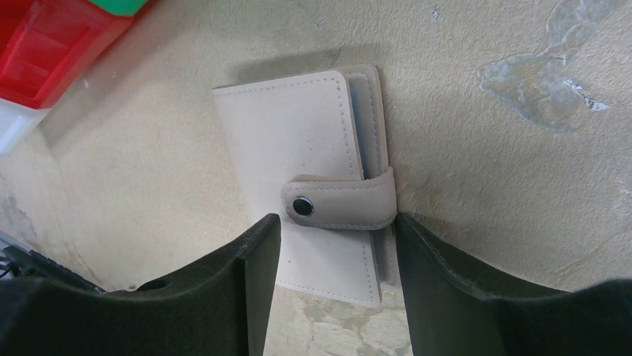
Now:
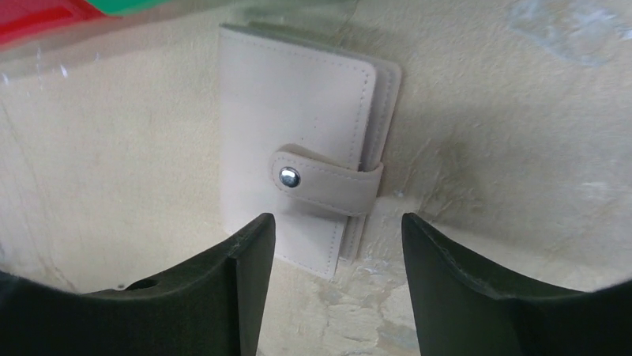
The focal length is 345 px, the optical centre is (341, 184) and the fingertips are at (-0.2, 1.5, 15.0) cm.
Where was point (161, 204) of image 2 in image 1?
[167, 211]
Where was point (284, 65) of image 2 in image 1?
[267, 100]
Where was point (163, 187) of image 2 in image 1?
[169, 195]
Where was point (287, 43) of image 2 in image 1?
[264, 81]
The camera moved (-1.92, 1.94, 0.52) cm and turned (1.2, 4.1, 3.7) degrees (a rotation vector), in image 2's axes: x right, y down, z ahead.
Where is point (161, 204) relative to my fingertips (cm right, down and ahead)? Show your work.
In image 1: (167, 211)
Lens distortion: small
With the camera's turn undone = (167, 211) rotated by (-1.2, -4.1, -3.7) degrees = (137, 232)
Parallax in y = 232 - 204 = 28 px
Pixels from centre = 232 - 184 = 48 px
Depth = (focal length * move down - pixels from centre * move ahead) / parallax = (345 * 1.94 - 48 * 0.52) / 28 = (669.3 - 24.96) / 28 = 644.34 / 28 = 23.0 cm
Right of the camera = (x - centre x) * depth / focal length = (161 - 341) * 23.0 / 345 = -12.0 cm
Down from the camera = (y - centre y) * depth / focal length = (204 - 184) * 23.0 / 345 = 1.3 cm
Offset = (right, down, depth) - fingertips = (-12.0, 1.3, 23.0) - (-0.2, 1.5, 15.0) = (-11.8, -0.2, 8.0) cm
If I closed now, would that point be between the fingertips? no
